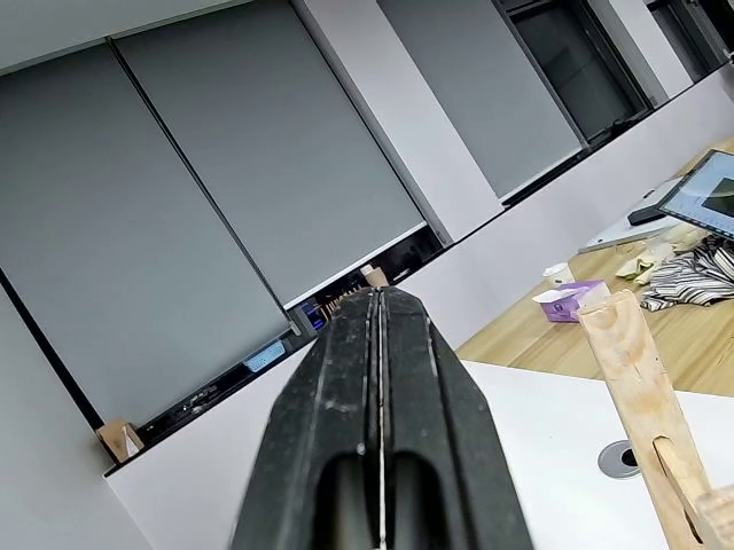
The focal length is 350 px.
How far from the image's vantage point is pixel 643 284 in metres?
0.766

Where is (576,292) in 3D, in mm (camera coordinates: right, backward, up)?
(469, -813, -17)

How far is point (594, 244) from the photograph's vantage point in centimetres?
115.9

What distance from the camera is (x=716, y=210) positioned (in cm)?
61.7

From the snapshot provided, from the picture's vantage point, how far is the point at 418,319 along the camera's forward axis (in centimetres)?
7.5

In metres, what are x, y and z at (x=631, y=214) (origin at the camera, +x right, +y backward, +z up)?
(0.814, -1.107, 0.224)

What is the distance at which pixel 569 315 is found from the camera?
811mm

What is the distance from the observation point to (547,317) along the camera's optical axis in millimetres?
877

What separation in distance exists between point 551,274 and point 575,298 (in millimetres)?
183

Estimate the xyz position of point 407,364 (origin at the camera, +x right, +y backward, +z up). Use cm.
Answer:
(0.6, -6.4, -1.5)

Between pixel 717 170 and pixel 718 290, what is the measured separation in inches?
11.26

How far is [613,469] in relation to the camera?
0.406 metres

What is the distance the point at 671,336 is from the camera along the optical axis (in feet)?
1.895

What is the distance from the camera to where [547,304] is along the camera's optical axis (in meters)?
0.859
